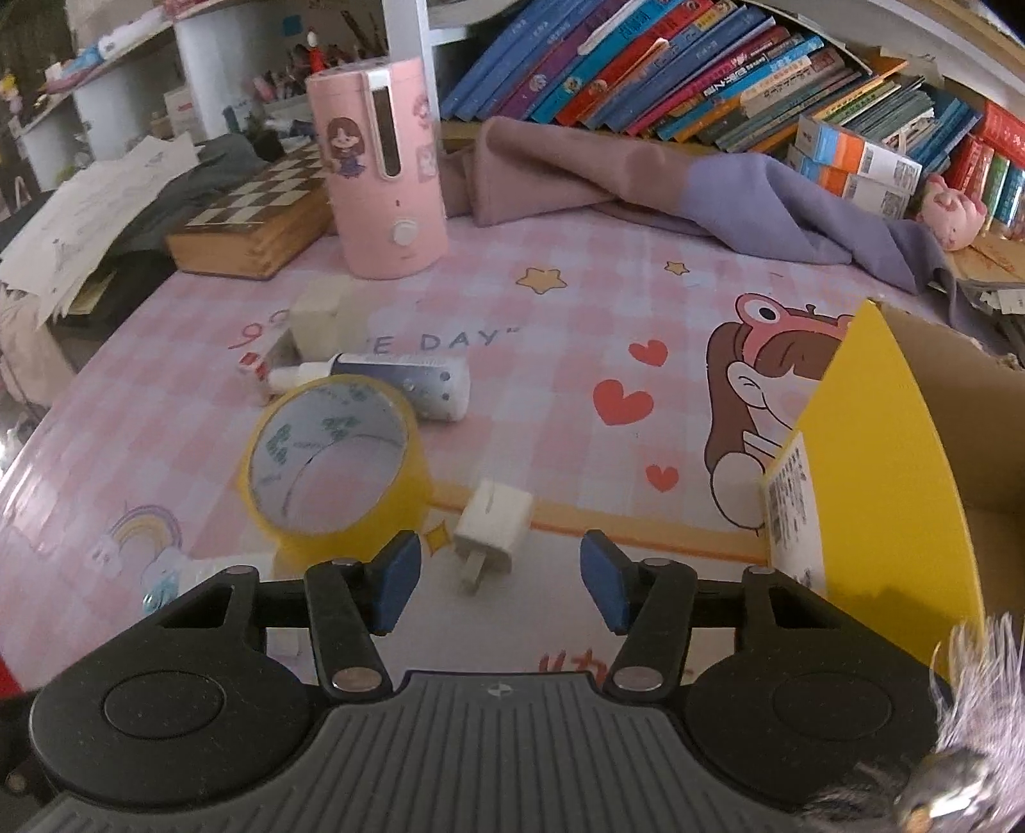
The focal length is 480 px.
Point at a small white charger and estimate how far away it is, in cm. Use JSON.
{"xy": [491, 526], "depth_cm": 18.8}
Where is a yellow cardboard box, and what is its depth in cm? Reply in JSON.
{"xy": [885, 449], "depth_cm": 11.4}
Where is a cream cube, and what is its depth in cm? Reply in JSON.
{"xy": [321, 314], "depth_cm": 24.7}
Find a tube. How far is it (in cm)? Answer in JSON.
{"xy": [398, 385], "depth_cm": 23.9}
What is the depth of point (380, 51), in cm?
54.6
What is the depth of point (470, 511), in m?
0.193
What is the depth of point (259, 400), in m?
0.271
